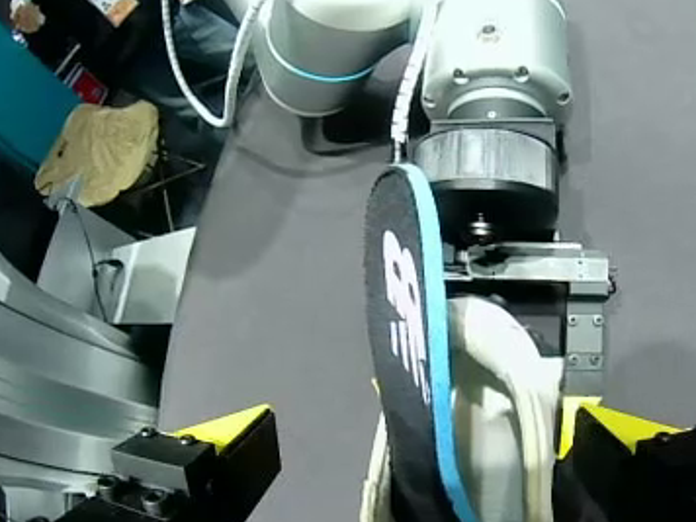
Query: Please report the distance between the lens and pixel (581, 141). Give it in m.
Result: 0.272m
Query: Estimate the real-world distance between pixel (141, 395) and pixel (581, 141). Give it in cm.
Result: 76.0cm
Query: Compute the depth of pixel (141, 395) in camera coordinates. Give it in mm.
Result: 662mm
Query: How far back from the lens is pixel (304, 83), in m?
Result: 0.302m
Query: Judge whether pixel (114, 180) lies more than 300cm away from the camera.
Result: Nope
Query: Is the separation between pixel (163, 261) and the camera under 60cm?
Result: Nope
